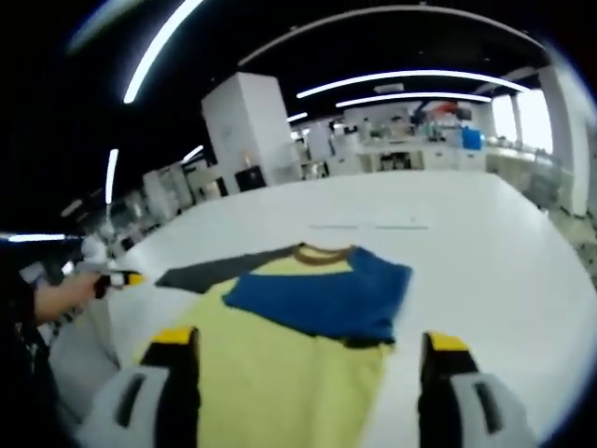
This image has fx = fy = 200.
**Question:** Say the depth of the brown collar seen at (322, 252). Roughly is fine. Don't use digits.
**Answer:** forty centimetres

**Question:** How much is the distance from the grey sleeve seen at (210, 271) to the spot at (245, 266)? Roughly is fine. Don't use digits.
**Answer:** eleven centimetres

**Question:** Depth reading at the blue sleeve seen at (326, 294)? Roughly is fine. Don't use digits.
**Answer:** twenty-nine centimetres

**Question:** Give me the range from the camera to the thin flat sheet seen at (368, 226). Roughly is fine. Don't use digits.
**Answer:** forty-six centimetres

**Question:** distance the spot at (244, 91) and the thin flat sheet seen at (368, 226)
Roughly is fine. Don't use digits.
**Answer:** two hundred eighty-four centimetres

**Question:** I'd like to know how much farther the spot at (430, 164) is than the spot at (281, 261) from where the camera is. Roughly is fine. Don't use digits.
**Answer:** one hundred thirty-three centimetres

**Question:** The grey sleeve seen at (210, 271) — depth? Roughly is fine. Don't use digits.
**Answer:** forty-five centimetres

